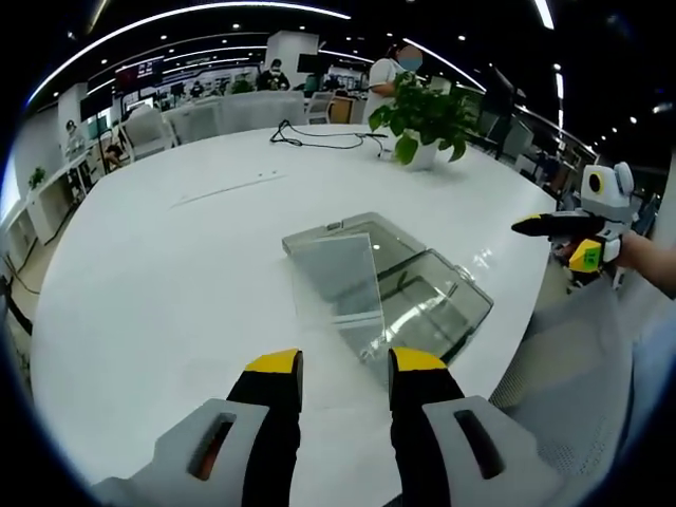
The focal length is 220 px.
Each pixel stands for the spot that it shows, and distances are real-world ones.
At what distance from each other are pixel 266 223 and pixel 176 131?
4.704 ft

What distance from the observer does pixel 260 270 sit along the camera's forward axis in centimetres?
27.5

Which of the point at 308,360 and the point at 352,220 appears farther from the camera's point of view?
the point at 352,220

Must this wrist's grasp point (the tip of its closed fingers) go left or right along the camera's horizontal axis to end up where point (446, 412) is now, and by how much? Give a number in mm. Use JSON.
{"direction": "right", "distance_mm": 28}

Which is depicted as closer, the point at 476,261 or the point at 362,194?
the point at 476,261

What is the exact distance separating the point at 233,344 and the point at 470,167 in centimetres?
111.3

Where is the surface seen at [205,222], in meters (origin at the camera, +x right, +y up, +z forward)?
(-0.242, 0.053, 0.335)

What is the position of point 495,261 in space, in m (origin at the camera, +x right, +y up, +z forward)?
(0.296, -0.017, 0.360)

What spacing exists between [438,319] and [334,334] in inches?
5.16

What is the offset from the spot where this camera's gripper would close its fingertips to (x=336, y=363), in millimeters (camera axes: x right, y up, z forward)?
(-11, -51, 85)

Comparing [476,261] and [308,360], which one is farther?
[476,261]

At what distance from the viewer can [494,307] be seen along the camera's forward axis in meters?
0.27

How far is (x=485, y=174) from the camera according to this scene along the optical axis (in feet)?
2.83

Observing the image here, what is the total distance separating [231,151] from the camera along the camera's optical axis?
623 mm

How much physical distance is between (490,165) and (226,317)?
4.936 ft

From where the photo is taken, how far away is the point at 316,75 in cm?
274.0

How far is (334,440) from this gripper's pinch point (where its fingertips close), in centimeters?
10.8

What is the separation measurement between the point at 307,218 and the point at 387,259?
16.3cm

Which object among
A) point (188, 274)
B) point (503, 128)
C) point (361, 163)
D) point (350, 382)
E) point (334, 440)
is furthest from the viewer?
point (503, 128)

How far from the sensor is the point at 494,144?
147.0cm

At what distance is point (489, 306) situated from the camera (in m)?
0.22

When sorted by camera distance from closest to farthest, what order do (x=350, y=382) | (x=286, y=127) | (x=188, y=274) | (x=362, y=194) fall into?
1. (x=350, y=382)
2. (x=188, y=274)
3. (x=362, y=194)
4. (x=286, y=127)

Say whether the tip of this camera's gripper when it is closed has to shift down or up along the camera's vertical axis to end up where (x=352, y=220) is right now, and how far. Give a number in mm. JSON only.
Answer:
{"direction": "up", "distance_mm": 107}

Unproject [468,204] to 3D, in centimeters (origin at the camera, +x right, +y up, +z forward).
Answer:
(34.3, 13.2, 53.4)

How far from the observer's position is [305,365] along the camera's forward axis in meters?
0.19

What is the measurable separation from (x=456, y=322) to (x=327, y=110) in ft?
10.21

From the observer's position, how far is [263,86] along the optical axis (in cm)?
275.2
